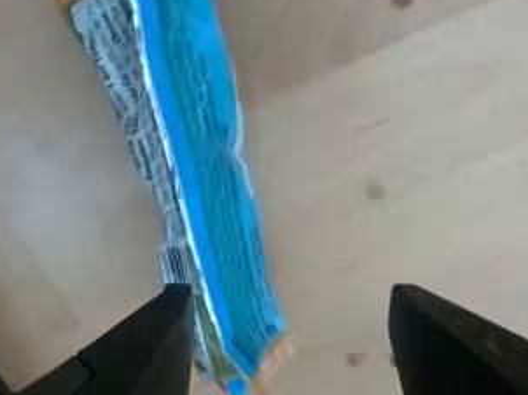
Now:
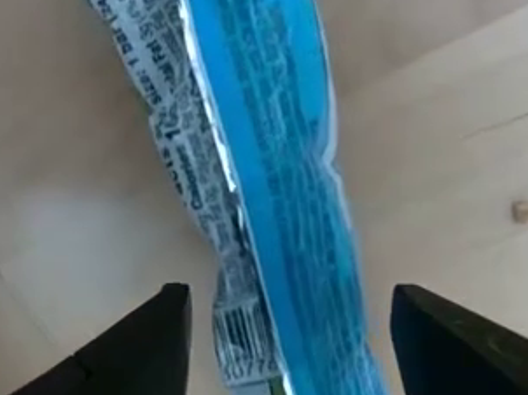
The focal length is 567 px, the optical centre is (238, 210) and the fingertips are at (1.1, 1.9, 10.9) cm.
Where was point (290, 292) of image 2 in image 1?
[210, 237]
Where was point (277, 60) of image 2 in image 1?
[201, 88]
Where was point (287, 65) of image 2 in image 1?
[208, 91]
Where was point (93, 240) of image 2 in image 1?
[76, 200]
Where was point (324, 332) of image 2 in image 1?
[233, 266]
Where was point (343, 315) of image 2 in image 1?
[247, 254]
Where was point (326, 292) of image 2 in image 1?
[234, 237]
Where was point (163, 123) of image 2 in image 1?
[129, 124]
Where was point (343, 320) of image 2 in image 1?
[247, 258]
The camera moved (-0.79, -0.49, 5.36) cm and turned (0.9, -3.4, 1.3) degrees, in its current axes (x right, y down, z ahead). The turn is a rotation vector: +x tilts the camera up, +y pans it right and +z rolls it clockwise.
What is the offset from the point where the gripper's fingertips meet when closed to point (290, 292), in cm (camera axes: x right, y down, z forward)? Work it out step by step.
In image 1: (210, 237)
Lens distortion: small
Corrected for the turn = (210, 237) rotated by (-0.9, 3.4, -1.3) degrees = (244, 246)
Disparity in x = 244 - 290 = -46 px
Pixels from centre = 244 - 238 = 6 px
Depth = (focal length * move right - pixels from centre * move ahead) / disparity = (567 * (-0.79) - 6 * 5.36) / (-46) = (-447.93 - 32.16) / (-46) = -480.09 / (-46) = 10.4 cm
Right of the camera = (x - centre x) * depth / focal length = (290 - 238) * 10.4 / 567 = 1.0 cm
Down from the camera = (y - centre y) * depth / focal length = (292 - 210) * 10.4 / 567 = 1.5 cm
From the fingertips = (right, down, depth) - fingertips = (1.0, 1.5, 10.4) - (1.1, 1.9, 10.9) = (-0.1, -0.4, -0.5) cm
If I closed now, would that point be between the fingertips? yes
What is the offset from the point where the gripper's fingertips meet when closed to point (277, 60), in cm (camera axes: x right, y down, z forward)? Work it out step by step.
In image 1: (201, 88)
Lens distortion: small
Corrected for the turn = (201, 88) rotated by (-0.9, 3.4, -1.3) degrees = (232, 98)
Disparity in x = 232 - 277 = -45 px
Pixels from centre = 232 - 238 = -6 px
Depth = (focal length * move right - pixels from centre * move ahead) / disparity = (567 * (-0.79) - (-6) * 5.36) / (-45) = (-447.93 - (-32.16)) / (-45) = -415.77 / (-45) = 9.2 cm
Right of the camera = (x - centre x) * depth / focal length = (277 - 238) * 9.2 / 567 = 0.6 cm
Down from the camera = (y - centre y) * depth / focal length = (60 - 210) * 9.2 / 567 = -2.4 cm
From the fingertips = (right, down, depth) - fingertips = (0.6, -2.4, 9.2) - (1.1, 1.9, 10.9) = (-0.5, -4.3, -1.7) cm
If I closed now, would that point be between the fingertips? no
